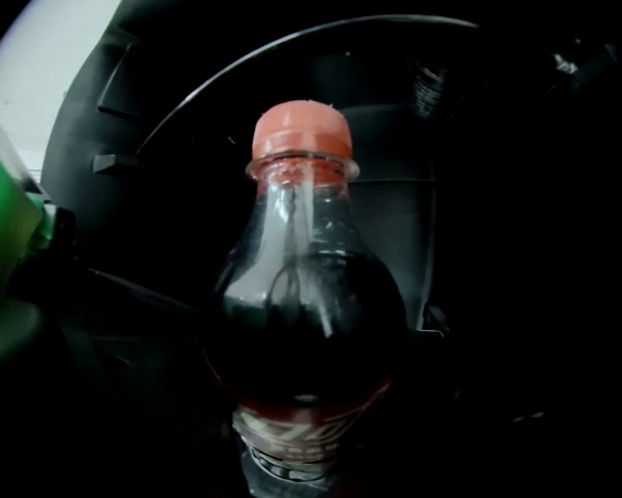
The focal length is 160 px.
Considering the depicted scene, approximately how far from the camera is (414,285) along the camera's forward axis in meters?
0.207

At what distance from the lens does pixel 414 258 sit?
0.671 feet

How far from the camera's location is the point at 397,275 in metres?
0.215

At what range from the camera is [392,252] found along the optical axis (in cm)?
21.5

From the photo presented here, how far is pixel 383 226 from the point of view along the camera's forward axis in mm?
217

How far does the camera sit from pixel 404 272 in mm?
211

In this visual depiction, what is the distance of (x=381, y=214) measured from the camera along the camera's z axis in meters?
0.217

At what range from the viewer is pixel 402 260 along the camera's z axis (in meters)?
0.211

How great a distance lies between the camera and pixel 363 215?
8.91 inches
